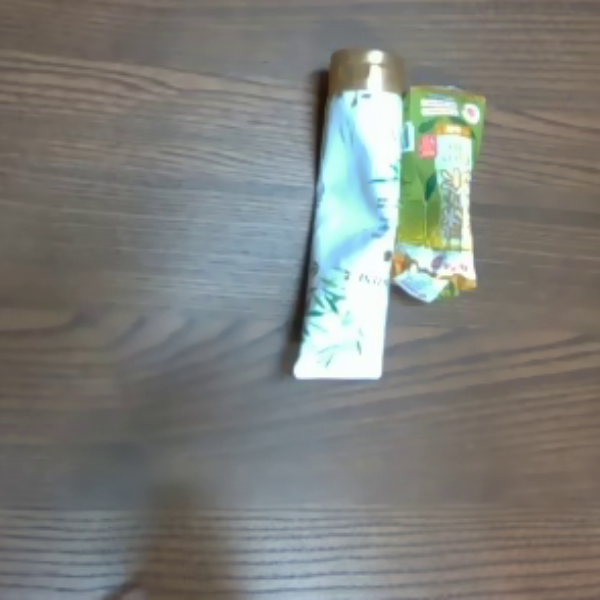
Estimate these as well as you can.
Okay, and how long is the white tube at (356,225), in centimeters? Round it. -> It measures roughly 21 cm.
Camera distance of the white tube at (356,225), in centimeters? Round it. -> The camera is 42 cm from the white tube at (356,225).
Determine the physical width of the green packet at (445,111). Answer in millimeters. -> It's about 42 mm across.
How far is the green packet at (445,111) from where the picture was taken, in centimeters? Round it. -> About 43 cm.
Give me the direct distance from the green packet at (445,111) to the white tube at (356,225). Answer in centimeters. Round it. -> It's about 10 cm.
